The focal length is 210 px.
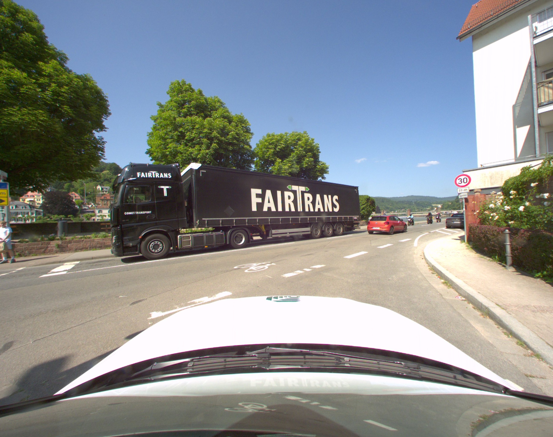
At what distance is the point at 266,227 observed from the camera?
12024mm

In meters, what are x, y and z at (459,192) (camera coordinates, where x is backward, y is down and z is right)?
(-9.33, -1.09, 8.07)

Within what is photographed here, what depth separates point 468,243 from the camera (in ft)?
28.8

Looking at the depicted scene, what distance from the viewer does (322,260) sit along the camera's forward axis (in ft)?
23.4

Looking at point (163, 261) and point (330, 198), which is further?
point (330, 198)

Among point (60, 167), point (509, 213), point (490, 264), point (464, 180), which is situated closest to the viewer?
point (490, 264)

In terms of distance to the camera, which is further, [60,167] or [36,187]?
[36,187]

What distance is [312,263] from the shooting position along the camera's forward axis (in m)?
6.73

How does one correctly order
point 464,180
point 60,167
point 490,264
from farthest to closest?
point 60,167 → point 464,180 → point 490,264

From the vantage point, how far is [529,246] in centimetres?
419

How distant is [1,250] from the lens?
28.2 ft

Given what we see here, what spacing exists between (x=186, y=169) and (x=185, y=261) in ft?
16.1

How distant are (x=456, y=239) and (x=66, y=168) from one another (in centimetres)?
2620

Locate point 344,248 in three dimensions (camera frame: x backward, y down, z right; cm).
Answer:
(-943, 139, 290)

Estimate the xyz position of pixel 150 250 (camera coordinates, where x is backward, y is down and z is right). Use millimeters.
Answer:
(-8163, 1286, -5120)

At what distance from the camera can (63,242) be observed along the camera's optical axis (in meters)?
10.9

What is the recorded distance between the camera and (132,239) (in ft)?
25.5

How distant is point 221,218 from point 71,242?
849 cm

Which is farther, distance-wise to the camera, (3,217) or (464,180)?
(3,217)

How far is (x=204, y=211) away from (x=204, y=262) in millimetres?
3047

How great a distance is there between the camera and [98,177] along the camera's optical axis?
14691mm

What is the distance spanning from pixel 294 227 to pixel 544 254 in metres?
10.6

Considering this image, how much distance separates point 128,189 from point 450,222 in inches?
924
